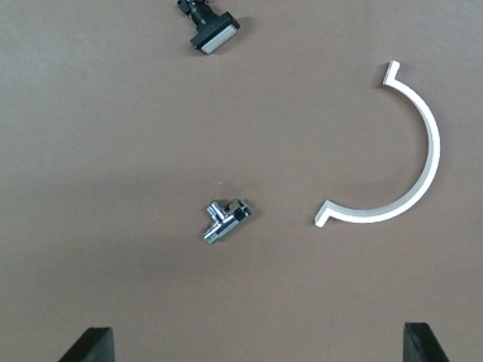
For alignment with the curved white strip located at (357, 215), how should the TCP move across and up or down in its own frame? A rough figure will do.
8 cm to the right and 4 cm down

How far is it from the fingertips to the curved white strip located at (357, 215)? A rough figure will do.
around 38 cm

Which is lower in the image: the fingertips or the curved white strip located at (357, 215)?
the fingertips

